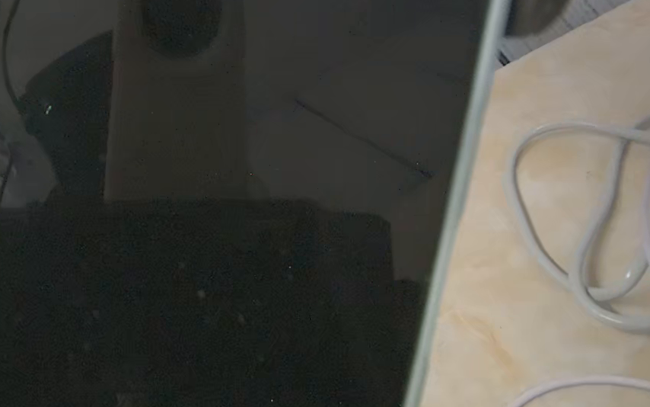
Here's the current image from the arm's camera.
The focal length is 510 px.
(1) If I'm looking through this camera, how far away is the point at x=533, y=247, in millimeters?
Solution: 387
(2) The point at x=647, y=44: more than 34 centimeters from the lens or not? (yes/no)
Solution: Yes.
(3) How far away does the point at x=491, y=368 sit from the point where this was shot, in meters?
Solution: 0.349
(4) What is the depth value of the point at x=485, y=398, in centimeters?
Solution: 34.0
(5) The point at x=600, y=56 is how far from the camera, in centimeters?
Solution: 48.1
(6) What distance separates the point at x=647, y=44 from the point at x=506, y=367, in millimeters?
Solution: 275
